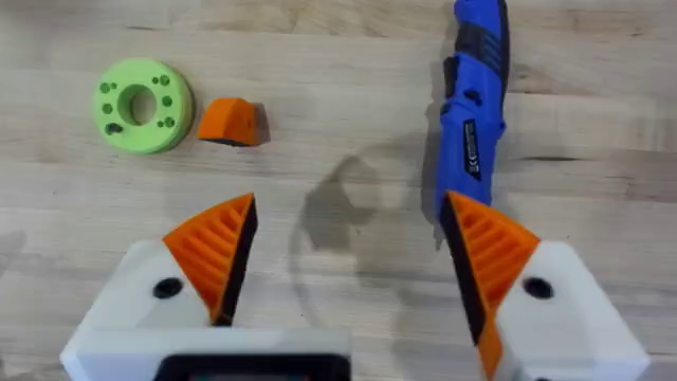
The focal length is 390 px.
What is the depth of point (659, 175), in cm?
35.1
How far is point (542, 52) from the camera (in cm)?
35.4
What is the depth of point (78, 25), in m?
0.38
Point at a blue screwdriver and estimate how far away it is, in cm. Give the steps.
Location: (473, 116)
Edges: (443, 105), (503, 109)
Size in the image = sqrt((503 - 443)^2 + (109 - 105)^2) = 60 px
True size ≈ 4.9 cm
Distance = focal length * true size / size in the image = 390 * 4.9 / 60 = 31.9 cm
